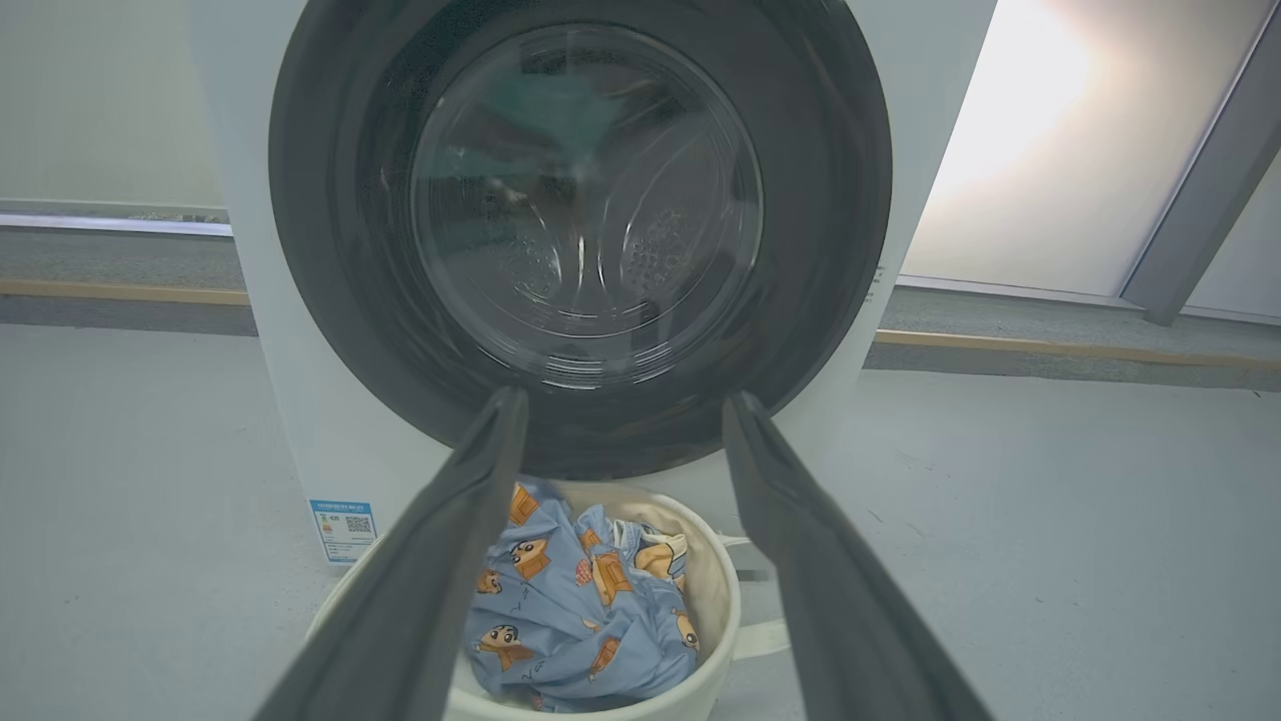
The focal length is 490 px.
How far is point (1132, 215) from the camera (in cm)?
144.8
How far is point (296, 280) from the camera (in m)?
0.391
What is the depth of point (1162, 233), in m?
1.462
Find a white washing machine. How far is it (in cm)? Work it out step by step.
Location: (575, 196)
Edges: (245, 281), (892, 281)
Apparent span = 892 − 245 = 647 px
Physical span ≈ 58.3 cm
Depth = focal length × physical span ÷ apparent span = 490 × 58.3 ÷ 647 = 44.2 cm
